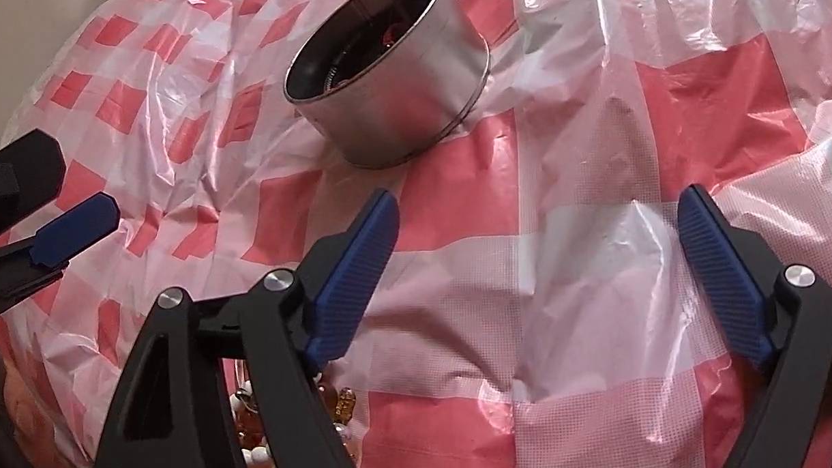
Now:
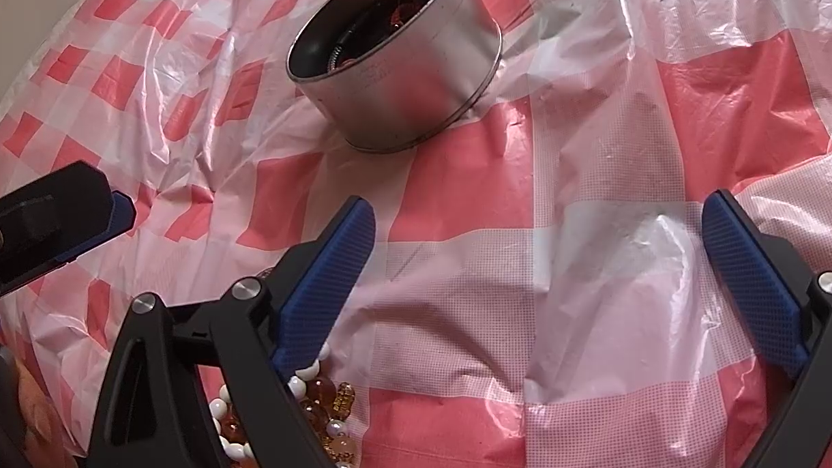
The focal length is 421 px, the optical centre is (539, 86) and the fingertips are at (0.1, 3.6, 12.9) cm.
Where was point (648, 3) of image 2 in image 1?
[627, 10]
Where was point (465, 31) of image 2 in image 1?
[452, 48]
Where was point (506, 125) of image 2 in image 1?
[492, 138]
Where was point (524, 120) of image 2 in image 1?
[509, 132]
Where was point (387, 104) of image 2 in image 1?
[380, 121]
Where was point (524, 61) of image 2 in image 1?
[510, 75]
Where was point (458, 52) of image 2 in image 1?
[446, 69]
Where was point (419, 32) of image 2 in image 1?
[408, 51]
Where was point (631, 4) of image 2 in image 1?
[609, 12]
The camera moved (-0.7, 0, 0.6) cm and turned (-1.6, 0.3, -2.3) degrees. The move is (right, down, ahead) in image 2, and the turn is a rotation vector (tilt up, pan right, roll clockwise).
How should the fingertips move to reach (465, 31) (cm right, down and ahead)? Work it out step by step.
Same point in image 1: (452, 48)
Lens distortion: small
Without the rotation = (452, 48) rotated by (1.6, -0.3, 2.3) degrees = (451, 33)
Shift in x = 451 - 465 = -14 px
Pixels from centre = 451 - 539 = -88 px
Depth = (focal length * move right - pixels from centre * move ahead) / shift = (421 * (-0.7) - (-88) * 0.6) / (-14) = (-294.7 - (-52.8)) / (-14) = -241.9 / (-14) = 17.3 cm
Right of the camera = (x - centre x) * depth / focal length = (465 - 539) * 17.3 / 421 = -3.0 cm
Down from the camera = (y - centre y) * depth / focal length = (31 - 86) * 17.3 / 421 = -2.3 cm
Offset = (right, down, depth) - fingertips = (-3.0, -2.3, 17.3) - (0.1, 3.6, 12.9) = (-3.1, -5.9, 4.4) cm
If I closed now, would that point be between the fingertips? no
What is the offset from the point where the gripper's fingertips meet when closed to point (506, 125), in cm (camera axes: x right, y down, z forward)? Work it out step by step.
Same point in image 1: (492, 138)
Lens distortion: small
Without the rotation = (492, 138) rotated by (1.6, -0.3, 2.3) degrees = (488, 124)
Shift in x = 488 - 506 = -18 px
Pixels from centre = 488 - 539 = -51 px
Depth = (focal length * move right - pixels from centre * move ahead) / shift = (421 * (-0.7) - (-51) * 0.6) / (-18) = (-294.7 - (-30.6)) / (-18) = -264.1 / (-18) = 14.7 cm
Right of the camera = (x - centre x) * depth / focal length = (506 - 539) * 14.7 / 421 = -1.2 cm
Down from the camera = (y - centre y) * depth / focal length = (125 - 86) * 14.7 / 421 = 1.4 cm
Offset = (right, down, depth) - fingertips = (-1.2, 1.4, 14.7) - (0.1, 3.6, 12.9) = (-1.3, -2.2, 1.8) cm
If I closed now, would that point be between the fingertips? no
